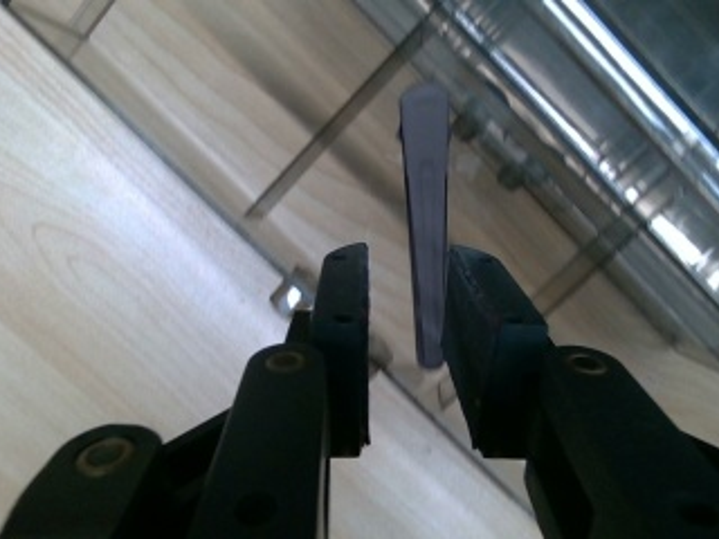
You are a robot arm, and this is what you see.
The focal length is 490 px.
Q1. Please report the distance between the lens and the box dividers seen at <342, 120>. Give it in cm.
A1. Roughly 20.4 cm.

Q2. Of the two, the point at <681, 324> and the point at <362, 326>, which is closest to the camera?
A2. The point at <362, 326>, I think.

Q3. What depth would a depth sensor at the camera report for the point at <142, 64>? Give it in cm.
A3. Estimated at 20.8 cm.

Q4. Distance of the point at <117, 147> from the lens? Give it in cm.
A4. I'd say 21.3 cm.

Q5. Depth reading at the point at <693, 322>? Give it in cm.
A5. About 20.2 cm from the camera.

